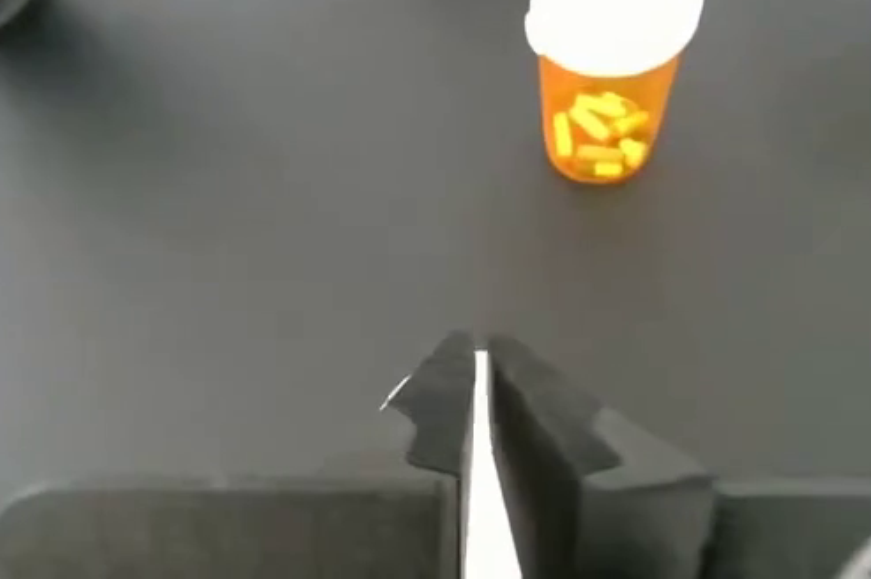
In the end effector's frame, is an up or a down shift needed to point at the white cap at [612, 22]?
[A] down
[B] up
[B]

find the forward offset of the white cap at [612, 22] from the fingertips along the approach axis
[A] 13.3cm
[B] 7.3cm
[B]

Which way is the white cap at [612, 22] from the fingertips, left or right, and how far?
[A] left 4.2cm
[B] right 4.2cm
[B]

